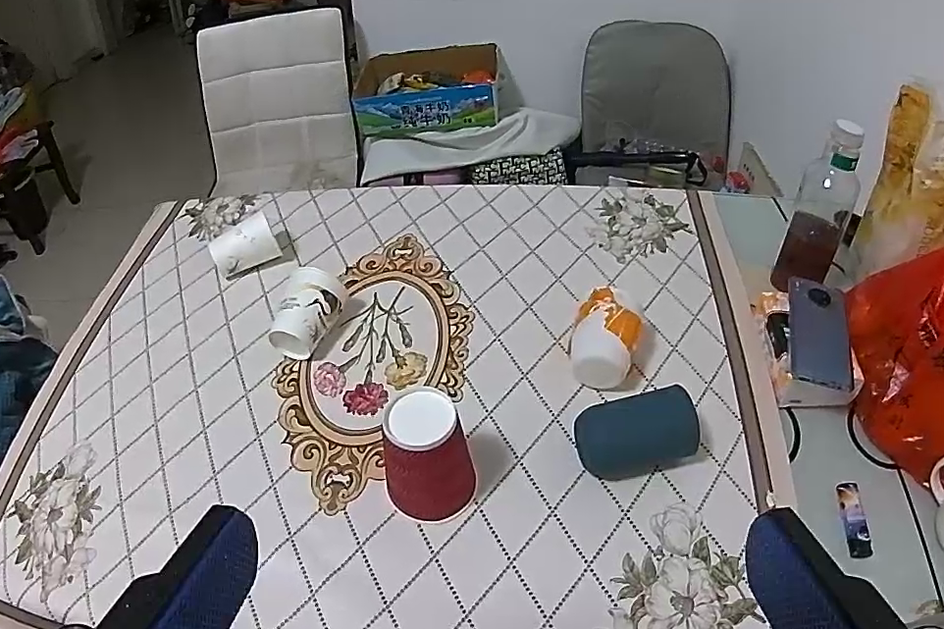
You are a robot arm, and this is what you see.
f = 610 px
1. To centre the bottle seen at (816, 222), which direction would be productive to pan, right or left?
Right
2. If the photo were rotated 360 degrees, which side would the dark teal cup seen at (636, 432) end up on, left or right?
Right
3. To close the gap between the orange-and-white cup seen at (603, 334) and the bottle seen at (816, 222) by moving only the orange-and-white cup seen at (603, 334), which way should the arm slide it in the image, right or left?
Right
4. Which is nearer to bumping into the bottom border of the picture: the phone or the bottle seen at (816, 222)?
The phone
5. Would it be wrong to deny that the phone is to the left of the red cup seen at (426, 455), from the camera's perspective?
No
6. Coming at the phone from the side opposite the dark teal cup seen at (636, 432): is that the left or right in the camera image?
Right
